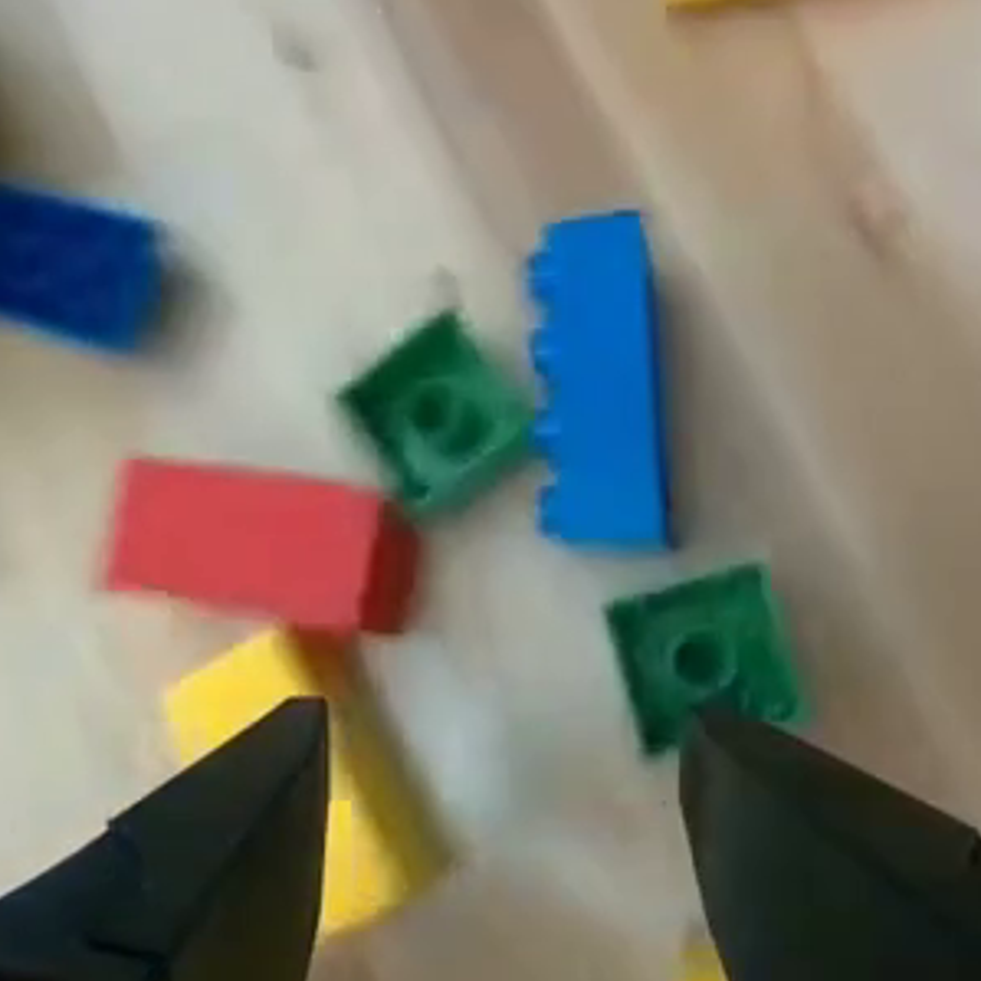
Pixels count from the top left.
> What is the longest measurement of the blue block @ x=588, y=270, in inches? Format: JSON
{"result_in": 2.6}
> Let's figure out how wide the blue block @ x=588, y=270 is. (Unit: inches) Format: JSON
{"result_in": 0.9}
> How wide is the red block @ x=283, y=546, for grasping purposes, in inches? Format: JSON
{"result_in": 1.1}
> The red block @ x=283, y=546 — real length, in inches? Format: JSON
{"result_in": 2.6}
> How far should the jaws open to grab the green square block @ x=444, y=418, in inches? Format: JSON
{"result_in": 1.2}
